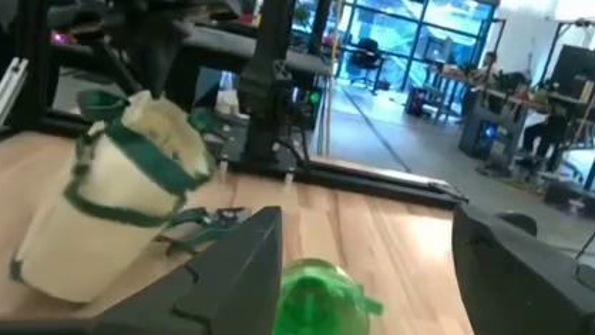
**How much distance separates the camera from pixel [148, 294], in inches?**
2.6 inches

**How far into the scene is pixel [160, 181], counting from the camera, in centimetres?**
33.7 centimetres

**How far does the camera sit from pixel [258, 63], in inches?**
28.2 inches

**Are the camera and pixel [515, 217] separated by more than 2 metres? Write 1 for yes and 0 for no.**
0

